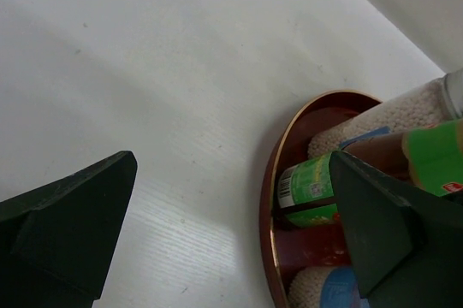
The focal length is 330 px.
### what sideways move puts the gripper in line with the red plate at (288, 250) in centimetres?
4.4 cm to the right

### From the tips of the fingers, how far forward along the approach axis is the red plate at (288, 250) in centimetres?
approximately 1.1 cm

